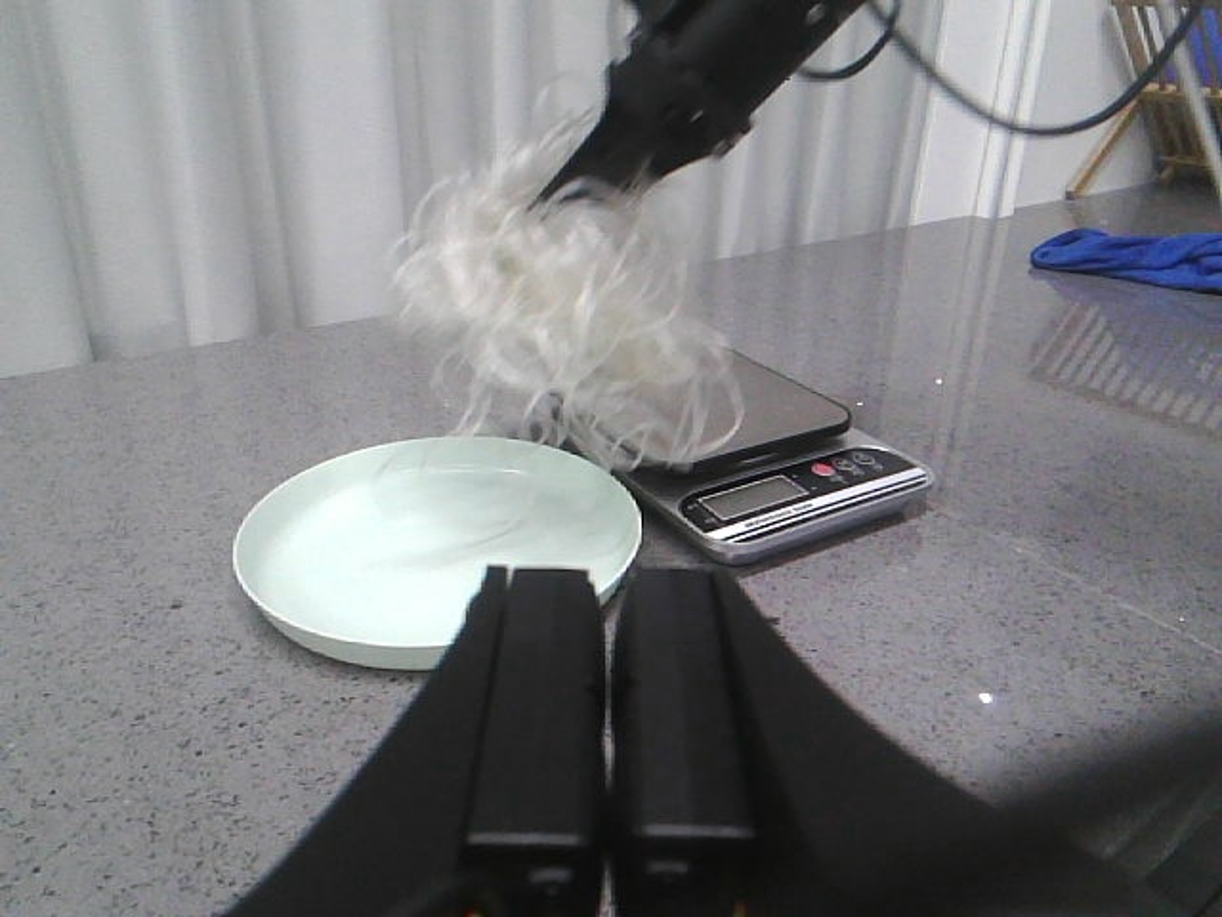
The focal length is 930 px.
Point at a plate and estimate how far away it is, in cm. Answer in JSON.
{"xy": [363, 558], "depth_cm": 43.8}
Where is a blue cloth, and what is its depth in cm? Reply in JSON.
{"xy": [1186, 262], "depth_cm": 93.8}
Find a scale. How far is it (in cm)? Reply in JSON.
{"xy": [799, 476], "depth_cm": 48.3}
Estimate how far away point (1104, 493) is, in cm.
52.3
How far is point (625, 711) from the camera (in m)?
0.091
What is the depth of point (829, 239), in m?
1.108
